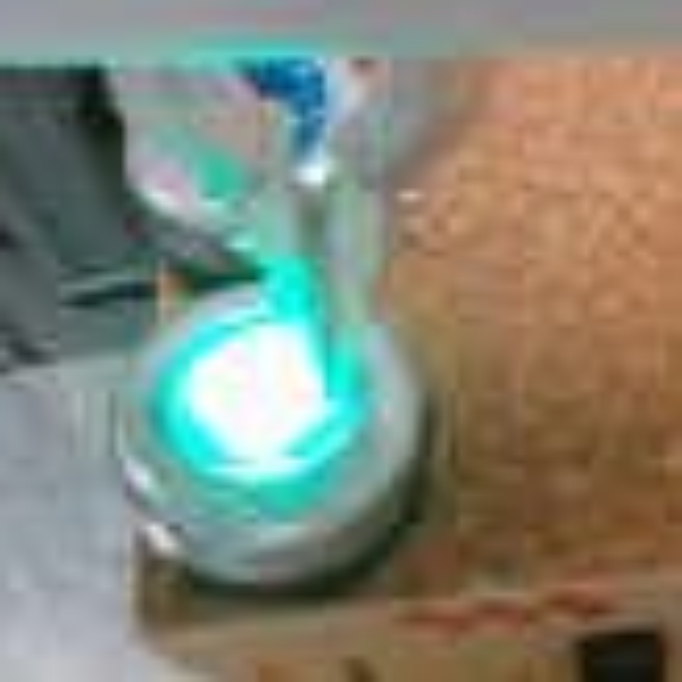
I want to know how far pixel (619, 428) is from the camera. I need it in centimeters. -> 19.8cm
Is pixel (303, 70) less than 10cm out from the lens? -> no
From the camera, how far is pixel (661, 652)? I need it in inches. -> 8.6in
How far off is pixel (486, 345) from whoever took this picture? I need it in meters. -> 0.217m
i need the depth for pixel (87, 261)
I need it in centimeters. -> 180.3cm
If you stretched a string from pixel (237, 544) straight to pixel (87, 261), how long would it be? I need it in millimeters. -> 1717mm
